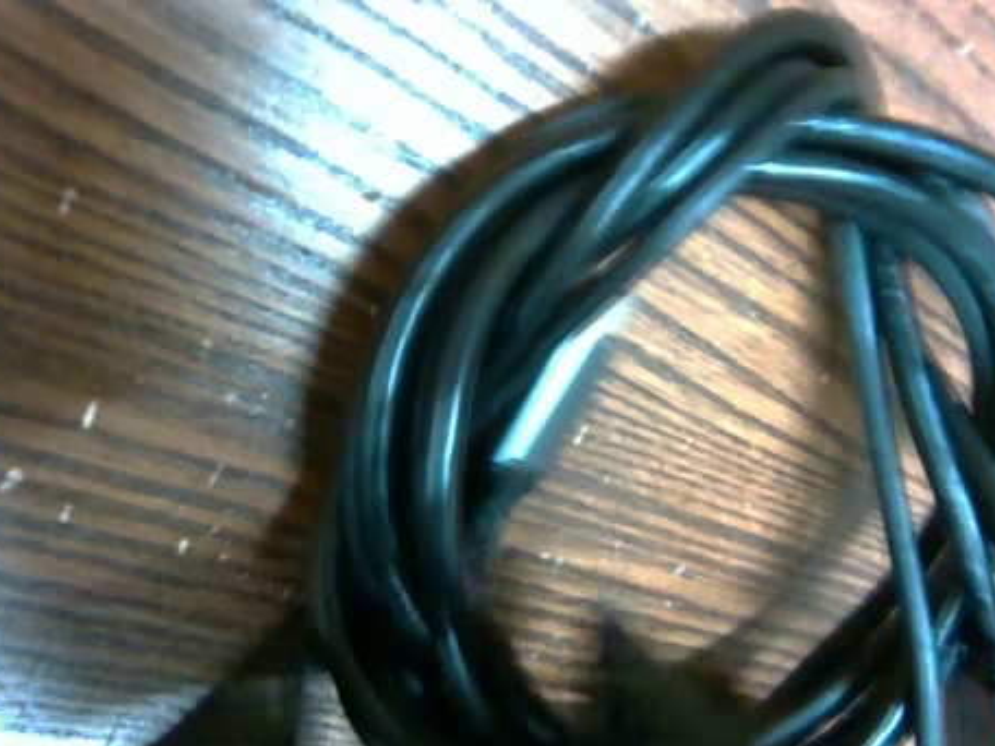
(1) Which side edge of the image does the silvery plug at column 557, row 393 fail to be nearer to than the coil at column 721, row 393, left or right?
Solution: right
(2) After mirroring the image left-to-right, would the silvery plug at column 557, row 393 sit to the right or left of the coil at column 721, row 393?
Solution: right
